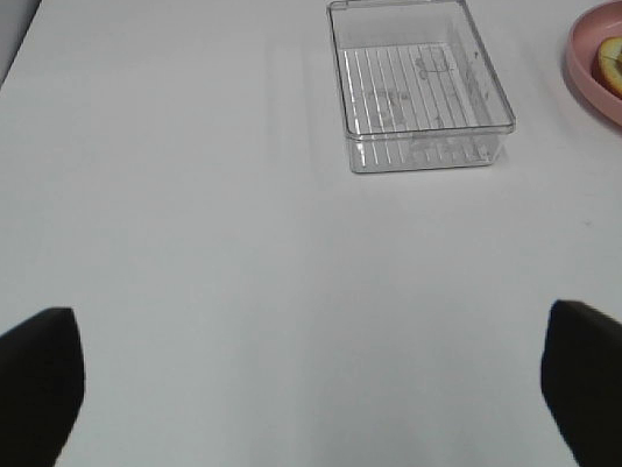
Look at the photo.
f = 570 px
> Say the depth of the spot at pixel (x=495, y=454). [millimetres] Just the number.
344
> Say the depth of the spot at pixel (x=154, y=8). [millimetres] Just the number.
625
> Say the depth of the spot at pixel (x=620, y=451). [millimetres] Just the number.
99
